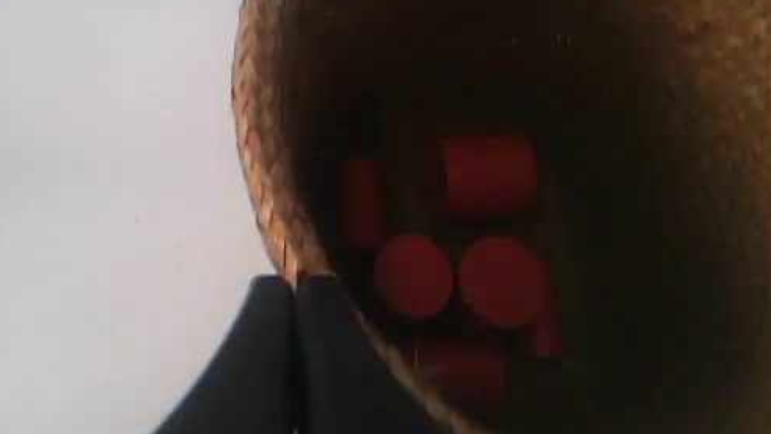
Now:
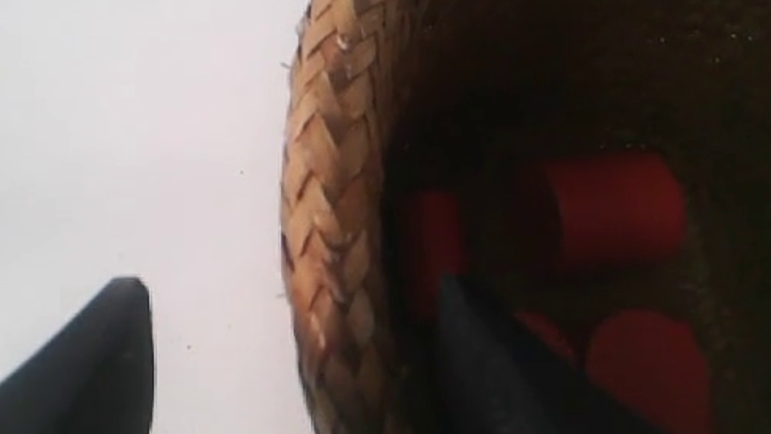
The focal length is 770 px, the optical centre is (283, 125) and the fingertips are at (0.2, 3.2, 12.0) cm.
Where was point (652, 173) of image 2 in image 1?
[516, 145]
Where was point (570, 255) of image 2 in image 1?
[453, 199]
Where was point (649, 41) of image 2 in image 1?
[504, 43]
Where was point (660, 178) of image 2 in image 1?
[521, 148]
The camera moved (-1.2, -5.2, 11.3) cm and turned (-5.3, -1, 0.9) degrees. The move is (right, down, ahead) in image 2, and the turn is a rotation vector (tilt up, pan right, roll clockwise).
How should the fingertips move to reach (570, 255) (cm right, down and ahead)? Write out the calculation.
In image 1: (453, 199)
Lens distortion: small
With the camera's turn undone = (453, 199) rotated by (5.3, 1, -0.9) degrees = (467, 125)
Parallax in y = 125 − 255 = -130 px
Pixels from centre = 125 − 125 = 0 px
Depth = (focal length × move down − pixels from centre × move ahead) / parallax = (770 × (-5.2) − 0 × 11.3) / (-130) = (-4004 − 0) / (-130) = -4004 / (-130) = 30.8 cm
Right of the camera = (x − centre x) × depth / focal length = (570 − 283) × 30.8 / 770 = 11.5 cm
Down from the camera = (y − centre y) × depth / focal length = (255 − 125) × 30.8 / 770 = 5.2 cm
Offset = (right, down, depth) − fingertips = (11.5, 5.2, 30.8) − (0.2, 3.2, 12.0) = (11.3, 2.0, 18.8) cm
If I closed now, would that point be between the fingertips? no
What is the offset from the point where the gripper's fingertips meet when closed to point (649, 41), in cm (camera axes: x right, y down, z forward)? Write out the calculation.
In image 1: (504, 43)
Lens distortion: small
With the camera's turn undone = (504, 43) rotated by (5.3, 1, -0.9) degrees = (520, -34)
Parallax in x = 520 − 649 = -129 px
Pixels from centre = 520 − 283 = 237 px
Depth = (focal length × move right − pixels from centre × move ahead) / parallax = (770 × (-1.2) − 237 × 11.3) / (-129) = (-924 − 2678.1) / (-129) = -3602.1 / (-129) = 27.9 cm
Right of the camera ≈ 13.1 cm
Down from the camera ≈ -3.0 cm
Offset = (right, down, depth) − fingertips = (13.1, -3.0, 27.9) − (0.2, 3.2, 12.0) = (12.9, -6.2, 15.9) cm
If I closed now, would that point be between the fingertips? no
